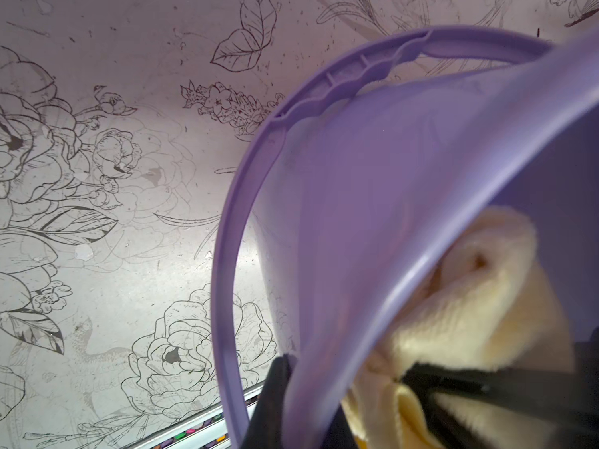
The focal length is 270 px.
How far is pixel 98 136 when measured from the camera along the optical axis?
18.5 cm

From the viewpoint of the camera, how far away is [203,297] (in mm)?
247

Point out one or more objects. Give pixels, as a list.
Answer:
- bucket wall [365,186]
- pale yellow cloth [481,310]

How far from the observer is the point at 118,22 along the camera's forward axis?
6.85 inches

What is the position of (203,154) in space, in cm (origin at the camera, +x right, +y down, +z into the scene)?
(-7.7, -5.3, 21.6)

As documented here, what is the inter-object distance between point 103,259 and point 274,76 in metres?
0.192

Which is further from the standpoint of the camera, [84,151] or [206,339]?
[206,339]

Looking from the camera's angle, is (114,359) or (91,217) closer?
(91,217)

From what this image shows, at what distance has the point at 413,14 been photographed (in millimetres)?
266

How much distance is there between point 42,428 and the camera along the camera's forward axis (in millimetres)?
218

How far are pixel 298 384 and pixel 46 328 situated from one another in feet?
0.769

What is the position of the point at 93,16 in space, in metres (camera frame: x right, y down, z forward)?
(-0.130, -0.123, 0.169)

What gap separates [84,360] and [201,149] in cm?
18.4

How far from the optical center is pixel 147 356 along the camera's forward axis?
0.239 m

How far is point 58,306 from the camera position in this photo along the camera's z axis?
201mm

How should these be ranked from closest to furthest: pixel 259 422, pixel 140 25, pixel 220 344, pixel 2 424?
pixel 259 422
pixel 220 344
pixel 140 25
pixel 2 424

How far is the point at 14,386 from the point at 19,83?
7.97 inches

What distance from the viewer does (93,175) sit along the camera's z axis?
189mm
